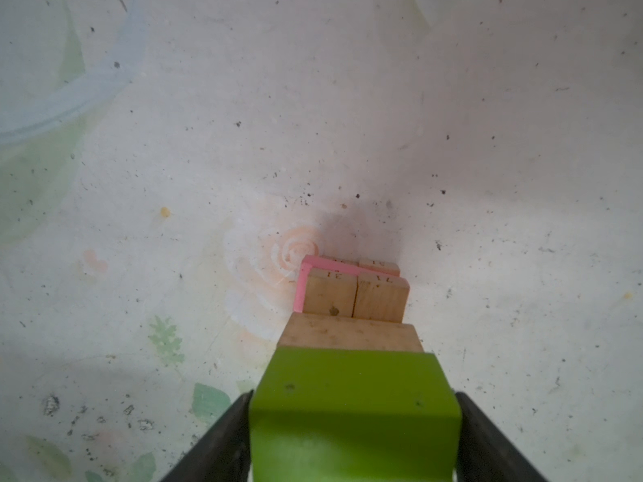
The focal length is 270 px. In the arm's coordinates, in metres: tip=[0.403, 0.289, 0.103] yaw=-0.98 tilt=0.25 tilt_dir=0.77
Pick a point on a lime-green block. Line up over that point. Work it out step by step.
Lime-green block: pixel (356, 415)
Where the gripper would land: (348, 410)
Gap right in the image: about 0.003 m
Gap up in the image: about 0.011 m
Image right, in the arm's axes = (cos(yaw), sin(yaw)) = (cos(-0.98), sin(-0.98)) = (0.557, -0.830)
Image up, in the arm's axes = (-sin(yaw), cos(yaw)) = (0.830, 0.557)
Move = gap right * image right + gap up * image up = 0.003 * (0.557, -0.830) + 0.011 * (0.830, 0.557) = (0.011, 0.004) m
Goal = tip + move = (0.403, 0.289) + (0.011, 0.004) = (0.414, 0.293) m
Length of the move = sqrt(0.011^2 + 0.004^2) = 0.012 m
Lined up already (within 0.02 m)? 0.012 < 0.02, so yes
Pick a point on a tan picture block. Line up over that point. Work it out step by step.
Tan picture block: pixel (312, 330)
Where the gripper would land: (348, 410)
Gap right in the image: about -0.017 m
Gap up in the image: about 0.013 m
Image right, in the arm's axes = (cos(yaw), sin(yaw)) = (cos(-0.98), sin(-0.98)) = (0.557, -0.830)
Image up, in the arm's axes = (-sin(yaw), cos(yaw)) = (0.830, 0.557)
Move = gap right * image right + gap up * image up = -0.017 * (0.557, -0.830) + 0.013 * (0.830, 0.557) = (0.001, 0.021) m
Goal = tip + move = (0.403, 0.289) + (0.001, 0.021) = (0.404, 0.310) m
Length of the move = sqrt(0.001^2 + 0.021^2) = 0.021 m
Lined up already (within 0.02 m)? 0.021 >= 0.02, so no
